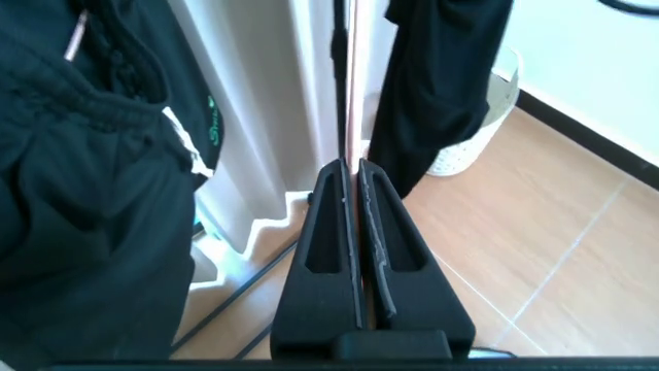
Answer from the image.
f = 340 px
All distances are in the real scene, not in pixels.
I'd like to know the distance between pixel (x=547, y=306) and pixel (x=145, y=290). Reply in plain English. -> It's about 1.21 metres.
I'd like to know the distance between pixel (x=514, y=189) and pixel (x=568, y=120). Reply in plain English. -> It's about 0.40 metres.
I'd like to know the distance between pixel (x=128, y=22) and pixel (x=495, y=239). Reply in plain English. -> It's about 1.25 metres.
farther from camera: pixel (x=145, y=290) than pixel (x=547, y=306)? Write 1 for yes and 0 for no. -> 0
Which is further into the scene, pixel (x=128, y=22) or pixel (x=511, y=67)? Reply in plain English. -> The farther one is pixel (x=511, y=67).
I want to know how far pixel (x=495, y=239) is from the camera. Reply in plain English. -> It's about 1.23 metres away.
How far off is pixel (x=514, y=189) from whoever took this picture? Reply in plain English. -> I'd say 1.34 metres.
